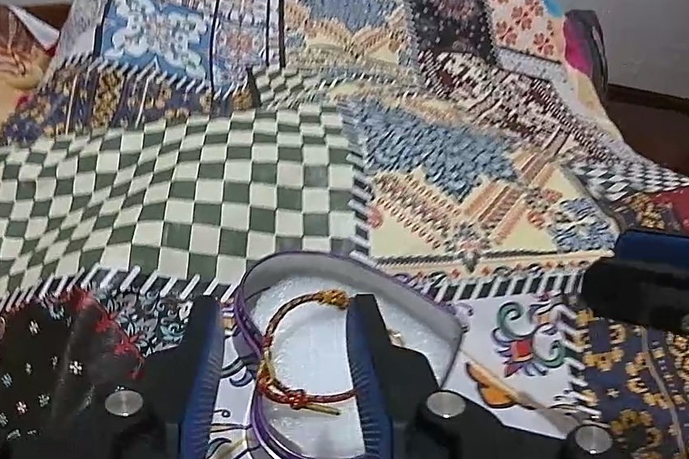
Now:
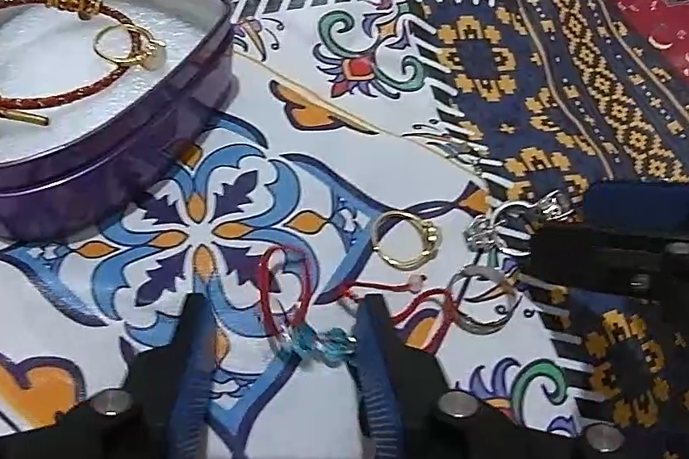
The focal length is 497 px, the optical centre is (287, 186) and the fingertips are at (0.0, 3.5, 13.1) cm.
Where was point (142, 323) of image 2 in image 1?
out of view
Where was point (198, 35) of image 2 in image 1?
[440, 347]
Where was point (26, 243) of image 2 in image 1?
out of view
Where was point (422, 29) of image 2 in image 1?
[567, 316]
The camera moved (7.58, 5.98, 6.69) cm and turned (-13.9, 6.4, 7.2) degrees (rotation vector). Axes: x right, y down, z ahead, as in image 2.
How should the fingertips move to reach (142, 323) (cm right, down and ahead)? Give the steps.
Match in image 1: out of view, so can't triangulate
Depth ~ 11.7 cm
Right of the camera ~ -3.6 cm
Down from the camera ~ 3.4 cm
Offset = (right, down, depth) - fingertips = (-3.6, 3.4, 11.7) - (0.0, 3.5, 13.1) = (-3.6, -0.1, -1.4) cm
If I closed now, would that point be between the fingertips? maybe
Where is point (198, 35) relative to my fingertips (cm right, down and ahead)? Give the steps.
Match in image 1: (440, 347)
Lens distortion: too large to triangulate
Depth ~ 15.1 cm
Right of the camera ~ -2.8 cm
Down from the camera ~ -4.8 cm
Offset = (right, down, depth) - fingertips = (-2.8, -4.8, 15.1) - (0.0, 3.5, 13.1) = (-2.8, -8.3, 2.0) cm
If I closed now, would that point be between the fingertips? no
